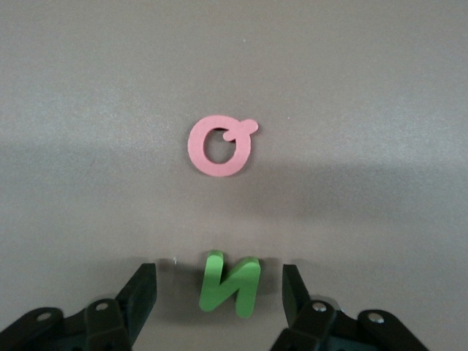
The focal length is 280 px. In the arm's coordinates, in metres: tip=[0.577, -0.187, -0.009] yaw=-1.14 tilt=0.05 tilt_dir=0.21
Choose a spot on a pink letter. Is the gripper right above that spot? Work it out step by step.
Pink letter: at (220, 146)
Where the gripper would land: (218, 285)
Error right in the image ≈ 0.004 m
Error up in the image ≈ 0.080 m
Image right, in the arm's axes = (cos(yaw), sin(yaw)) = (cos(-1.14), sin(-1.14)) = (0.418, -0.909)
Image up, in the arm's axes = (-sin(yaw), cos(yaw)) = (0.909, 0.418)
Move = error right × image right + error up × image up = 0.004 × (0.418, -0.909) + 0.080 × (0.909, 0.418) = (0.074, 0.030) m
Goal = tip + move = (0.577, -0.187) + (0.074, 0.030) = (0.651, -0.157) m
Distance to move = √(0.074² + 0.030²) = 0.080 m
Lined up (within 0.02 m)? 0.080 ≥ 0.02, so no
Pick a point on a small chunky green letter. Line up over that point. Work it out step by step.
Small chunky green letter: at (230, 281)
Where the gripper would land: (218, 285)
Error right in the image ≈ 0.007 m
Error up in the image ≈ 0.007 m
Image right, in the arm's axes = (cos(yaw), sin(yaw)) = (cos(-1.14), sin(-1.14)) = (0.418, -0.909)
Image up, in the arm's axes = (-sin(yaw), cos(yaw)) = (0.909, 0.418)
Move = error right × image right + error up × image up = 0.007 × (0.418, -0.909) + 0.007 × (0.909, 0.418) = (0.009, -0.003) m
Goal = tip + move = (0.577, -0.187) + (0.009, -0.003) = (0.586, -0.190) m
Distance to move = √(0.009² + (-0.003)²) = 0.009 m
Lined up before moving (within 0.02 m)? 0.009 < 0.02, so yes
